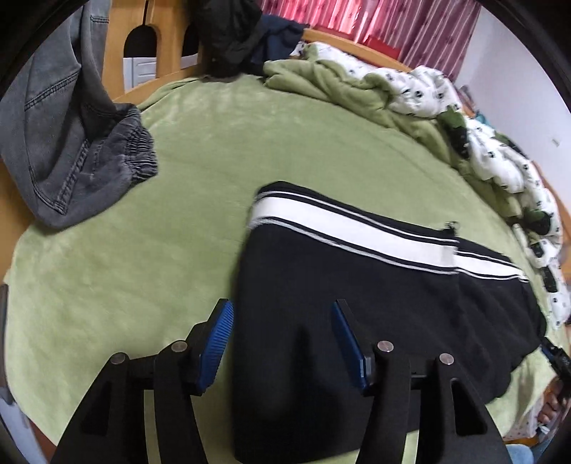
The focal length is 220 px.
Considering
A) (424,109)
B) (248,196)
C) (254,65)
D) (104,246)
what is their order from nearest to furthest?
(104,246) < (248,196) < (424,109) < (254,65)

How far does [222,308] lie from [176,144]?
0.974 feet

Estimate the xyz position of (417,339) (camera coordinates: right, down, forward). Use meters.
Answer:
(0.130, 0.087, 0.169)

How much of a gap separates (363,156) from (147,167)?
1.232ft

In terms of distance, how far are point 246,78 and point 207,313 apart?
77.9cm

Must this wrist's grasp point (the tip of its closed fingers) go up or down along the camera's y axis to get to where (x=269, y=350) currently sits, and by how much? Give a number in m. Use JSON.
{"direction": "down", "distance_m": 0.032}

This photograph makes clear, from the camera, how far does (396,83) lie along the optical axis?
0.46 metres

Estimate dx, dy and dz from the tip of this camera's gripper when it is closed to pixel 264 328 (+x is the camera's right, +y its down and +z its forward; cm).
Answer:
(-1.2, 2.0, 1.3)

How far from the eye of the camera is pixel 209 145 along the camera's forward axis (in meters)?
0.30

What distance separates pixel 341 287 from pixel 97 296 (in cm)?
21.3

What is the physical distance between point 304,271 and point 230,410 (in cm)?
12.3

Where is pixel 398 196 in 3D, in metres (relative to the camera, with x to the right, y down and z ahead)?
(0.200, -0.090, 0.333)

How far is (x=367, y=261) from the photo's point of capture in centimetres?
20.0

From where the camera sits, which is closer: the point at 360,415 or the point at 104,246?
the point at 360,415

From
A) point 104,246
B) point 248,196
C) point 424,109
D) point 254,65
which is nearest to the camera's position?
point 104,246

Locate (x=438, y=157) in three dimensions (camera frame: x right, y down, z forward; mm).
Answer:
(543, -315, 574)

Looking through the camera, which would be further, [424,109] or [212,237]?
[424,109]

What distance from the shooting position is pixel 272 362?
13.0cm

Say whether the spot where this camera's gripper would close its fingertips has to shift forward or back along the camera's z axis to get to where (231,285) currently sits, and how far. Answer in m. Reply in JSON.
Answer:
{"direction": "forward", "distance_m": 0.051}

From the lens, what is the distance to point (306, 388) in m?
0.12

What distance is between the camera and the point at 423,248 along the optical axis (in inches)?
8.56

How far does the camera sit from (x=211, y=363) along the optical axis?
0.247 ft

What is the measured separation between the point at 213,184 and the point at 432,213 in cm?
37.3

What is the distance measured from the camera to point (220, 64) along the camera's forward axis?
0.48 metres

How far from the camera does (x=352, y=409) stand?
118 mm

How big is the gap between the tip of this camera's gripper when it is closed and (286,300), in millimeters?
29

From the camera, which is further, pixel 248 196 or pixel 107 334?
pixel 248 196
